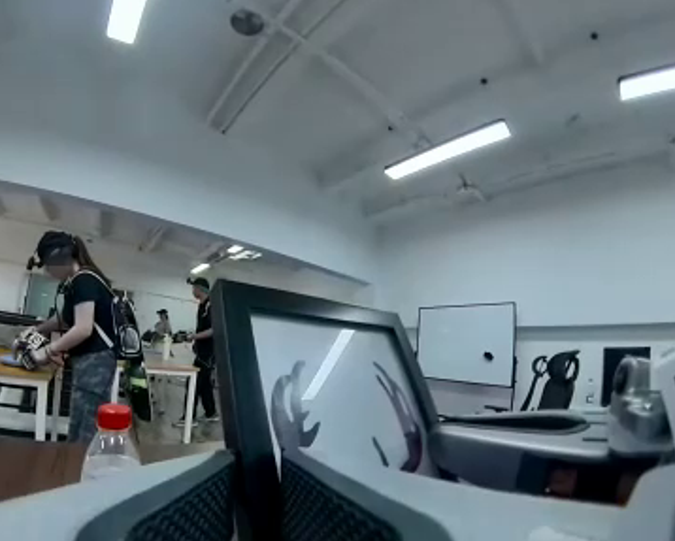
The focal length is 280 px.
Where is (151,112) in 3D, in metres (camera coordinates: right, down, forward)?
(-1.731, -1.671, 2.318)

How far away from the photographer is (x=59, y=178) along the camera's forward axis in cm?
166.0

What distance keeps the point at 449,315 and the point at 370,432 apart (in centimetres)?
363.6

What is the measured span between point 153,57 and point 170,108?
55.6 cm

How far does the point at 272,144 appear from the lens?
324.3 cm

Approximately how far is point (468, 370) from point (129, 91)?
4623 mm

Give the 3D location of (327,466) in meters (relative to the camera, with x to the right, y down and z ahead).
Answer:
(-0.001, 0.065, 0.083)

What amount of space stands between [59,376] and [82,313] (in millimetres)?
1079

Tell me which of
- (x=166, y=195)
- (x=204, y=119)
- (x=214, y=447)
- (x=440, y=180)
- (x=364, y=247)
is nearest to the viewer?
(x=214, y=447)

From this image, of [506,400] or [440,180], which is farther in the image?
[440,180]

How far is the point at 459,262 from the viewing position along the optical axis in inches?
143.40

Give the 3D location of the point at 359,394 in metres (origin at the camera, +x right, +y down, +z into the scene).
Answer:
(0.014, 0.066, 0.146)

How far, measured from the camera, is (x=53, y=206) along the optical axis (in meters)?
3.019

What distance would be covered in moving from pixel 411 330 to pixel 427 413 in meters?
3.771

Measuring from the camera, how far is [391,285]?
4161mm

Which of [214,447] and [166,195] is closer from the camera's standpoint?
[214,447]

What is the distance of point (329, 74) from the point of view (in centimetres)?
242.5

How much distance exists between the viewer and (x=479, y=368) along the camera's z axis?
305.0cm

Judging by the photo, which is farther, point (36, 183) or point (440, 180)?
point (440, 180)

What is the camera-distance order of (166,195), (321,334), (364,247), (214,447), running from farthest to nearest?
1. (364,247)
2. (166,195)
3. (214,447)
4. (321,334)

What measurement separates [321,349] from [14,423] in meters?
2.698

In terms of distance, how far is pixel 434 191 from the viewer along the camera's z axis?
148.62 inches

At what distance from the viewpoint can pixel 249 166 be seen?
10.220ft
